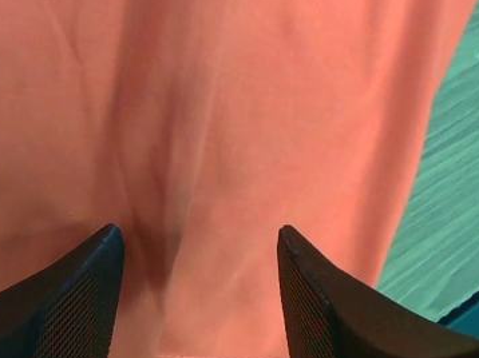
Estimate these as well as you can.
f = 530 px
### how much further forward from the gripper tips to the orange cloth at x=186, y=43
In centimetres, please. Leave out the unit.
4.3

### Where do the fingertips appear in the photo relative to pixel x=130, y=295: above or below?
Above

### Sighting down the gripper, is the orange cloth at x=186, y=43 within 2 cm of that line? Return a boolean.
False

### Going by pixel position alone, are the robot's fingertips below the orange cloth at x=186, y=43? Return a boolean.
True

